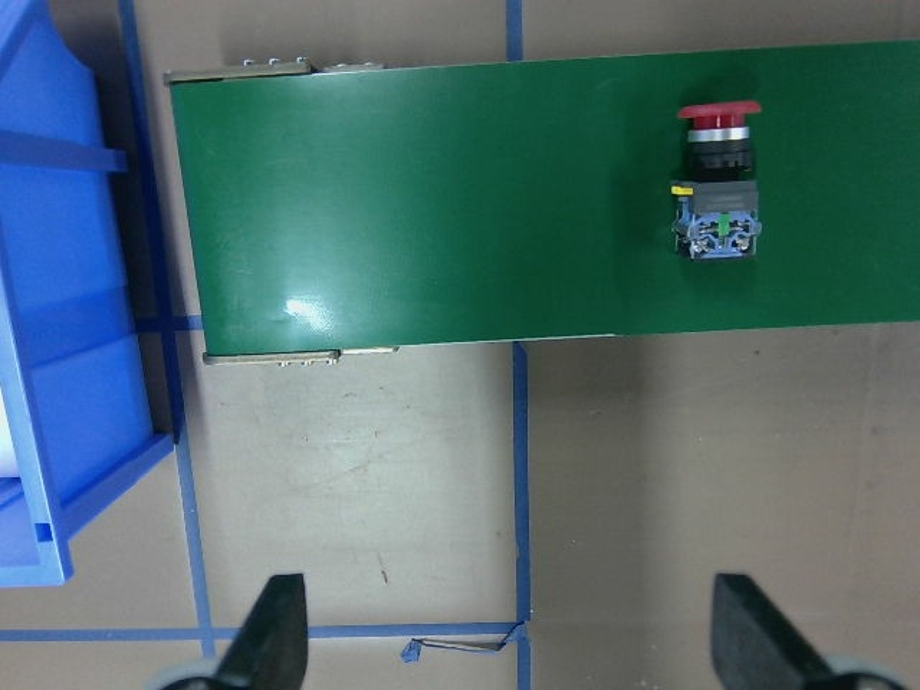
Q1. Which way, and how far, should the hand shift sideways to be centered on the blue bin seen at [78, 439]?
A) right: 232 mm
B) left: 232 mm
A1. B

Q2. Along the direction of approach, how far does the blue bin lie ahead of the tips?
A) 106 mm
B) 863 mm
C) 429 mm
D) 214 mm
A2. D

